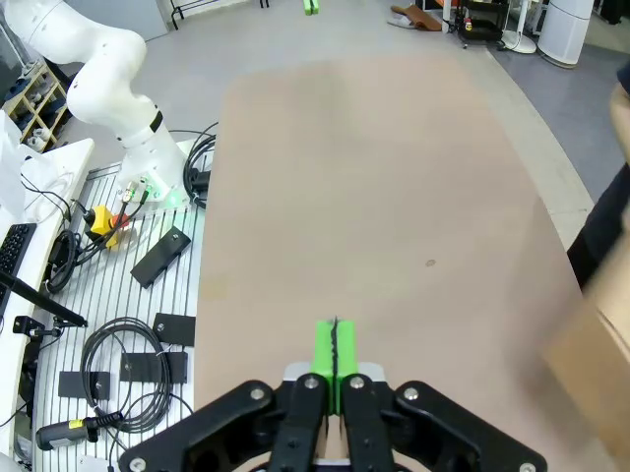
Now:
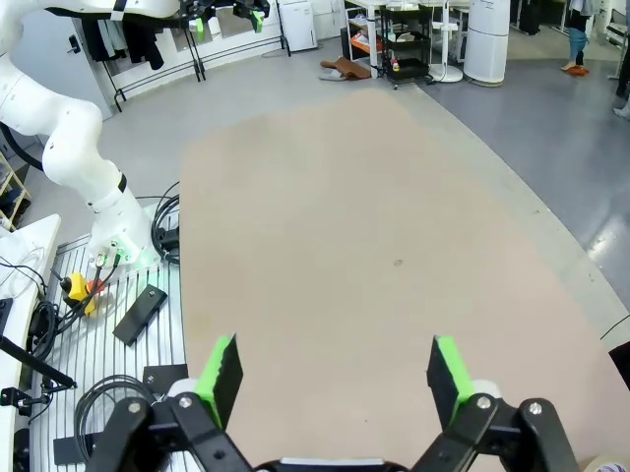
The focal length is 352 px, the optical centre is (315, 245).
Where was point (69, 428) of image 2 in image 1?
[76, 362]
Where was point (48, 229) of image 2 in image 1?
[80, 154]
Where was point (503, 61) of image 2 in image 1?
[580, 44]
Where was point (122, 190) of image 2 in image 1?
[155, 129]
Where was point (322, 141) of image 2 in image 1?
[376, 103]
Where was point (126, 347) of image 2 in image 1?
[142, 289]
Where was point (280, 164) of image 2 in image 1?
[326, 122]
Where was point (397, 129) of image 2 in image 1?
[459, 105]
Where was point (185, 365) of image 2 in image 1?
[194, 319]
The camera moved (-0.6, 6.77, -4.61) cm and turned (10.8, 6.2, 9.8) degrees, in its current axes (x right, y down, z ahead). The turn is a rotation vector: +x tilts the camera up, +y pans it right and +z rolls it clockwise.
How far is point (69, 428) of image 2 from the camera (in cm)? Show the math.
Same point in image 1: (76, 362)
Lens distortion: too large to triangulate
Depth by eye ≈ 54.8 cm
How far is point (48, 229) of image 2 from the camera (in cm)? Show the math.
Same point in image 1: (80, 154)
Lens distortion: too large to triangulate
Depth by eye ≈ 88.3 cm
